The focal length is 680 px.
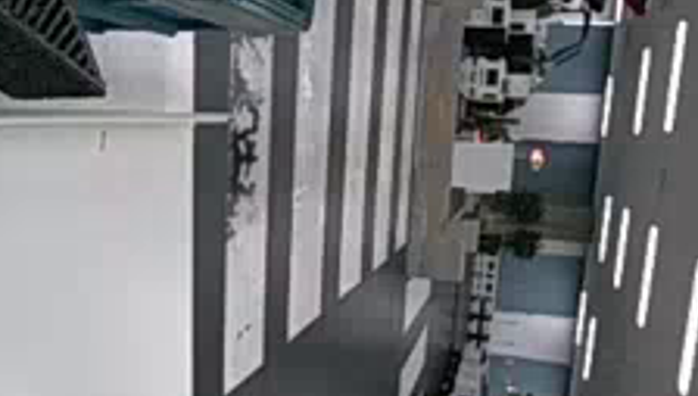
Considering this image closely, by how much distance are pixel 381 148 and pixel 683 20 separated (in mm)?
5008

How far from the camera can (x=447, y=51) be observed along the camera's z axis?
292.12 inches

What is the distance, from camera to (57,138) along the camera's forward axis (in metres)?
0.449

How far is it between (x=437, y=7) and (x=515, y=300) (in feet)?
24.682

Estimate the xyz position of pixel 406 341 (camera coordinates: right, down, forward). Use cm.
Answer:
(60.4, 151.0, 700.7)

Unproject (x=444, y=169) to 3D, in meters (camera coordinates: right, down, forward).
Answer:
(1.047, -0.298, 7.563)

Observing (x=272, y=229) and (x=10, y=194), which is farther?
(x=272, y=229)

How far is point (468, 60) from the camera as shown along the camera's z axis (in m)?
8.950

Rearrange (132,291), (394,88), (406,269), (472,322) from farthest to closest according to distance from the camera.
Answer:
(472,322) > (406,269) > (394,88) > (132,291)

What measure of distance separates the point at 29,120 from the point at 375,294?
16.145 ft

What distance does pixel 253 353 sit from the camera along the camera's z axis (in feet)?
9.336

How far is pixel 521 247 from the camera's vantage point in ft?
41.927

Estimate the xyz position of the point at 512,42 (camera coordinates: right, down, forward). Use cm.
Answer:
(219.4, -207.7, 934.8)

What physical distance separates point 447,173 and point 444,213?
49.1cm

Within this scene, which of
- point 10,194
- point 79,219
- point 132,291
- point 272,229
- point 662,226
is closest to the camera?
point 10,194

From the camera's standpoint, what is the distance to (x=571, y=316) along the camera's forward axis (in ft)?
40.974

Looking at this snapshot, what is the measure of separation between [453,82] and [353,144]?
3.837 m

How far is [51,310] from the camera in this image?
450mm

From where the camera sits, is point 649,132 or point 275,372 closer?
point 275,372

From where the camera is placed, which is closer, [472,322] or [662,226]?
[662,226]

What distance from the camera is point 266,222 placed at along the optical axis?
290.6cm

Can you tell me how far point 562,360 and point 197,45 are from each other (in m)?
11.745

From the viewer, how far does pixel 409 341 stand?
734.6cm
